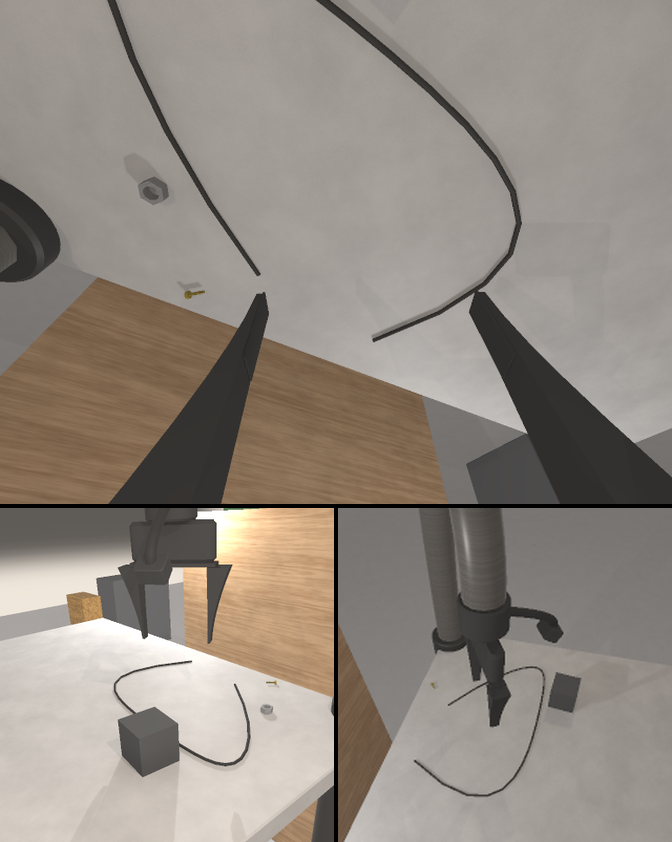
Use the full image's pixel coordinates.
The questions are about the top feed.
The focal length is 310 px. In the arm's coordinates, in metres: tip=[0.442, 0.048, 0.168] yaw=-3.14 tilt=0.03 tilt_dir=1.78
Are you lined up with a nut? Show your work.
Nut: at (149, 195)
Spot straight below the gripper: (357, 212)
Error right in the picture ~ -0.151 m
Error up in the picture ~ 0.019 m
Picture right, in the arm's axes = (cos(yaw), sin(yaw)) = (cos(-3.14), sin(-3.14)) = (-1.000, -0.002)
Picture up, in the arm's axes = (-sin(yaw), cos(yaw)) = (0.002, -1.000)
Move = error right * picture right + error up * picture up = -0.151 * (-1.000, -0.002) + 0.019 * (0.002, -1.000) = (0.151, -0.019) m
New position = tip + move = (0.442, 0.048) + (0.151, -0.019) = (0.593, 0.029) m
Distance to move = sqrt(0.151**2 + (-0.019)**2) = 0.152 m
Lined up (within 0.02 m)? 0.152 >= 0.02, so no
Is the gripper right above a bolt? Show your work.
Bolt: at (190, 294)
Spot straight below the gripper: (357, 212)
Error right in the picture ~ -0.148 m
Error up in the picture ~ -0.077 m
Picture right, in the arm's axes = (cos(yaw), sin(yaw)) = (cos(-3.14), sin(-3.14)) = (-1.000, -0.002)
Picture up, in the arm's axes = (-sin(yaw), cos(yaw)) = (0.002, -1.000)
Move = error right * picture right + error up * picture up = -0.148 * (-1.000, -0.002) + (-0.077) * (0.002, -1.000) = (0.148, 0.077) m
New position = tip + move = (0.442, 0.048) + (0.148, 0.077) = (0.590, 0.125) m
Distance to move = sqrt(0.148**2 + 0.077**2) = 0.167 m
Lined up (within 0.02 m)? 0.167 >= 0.02, so no
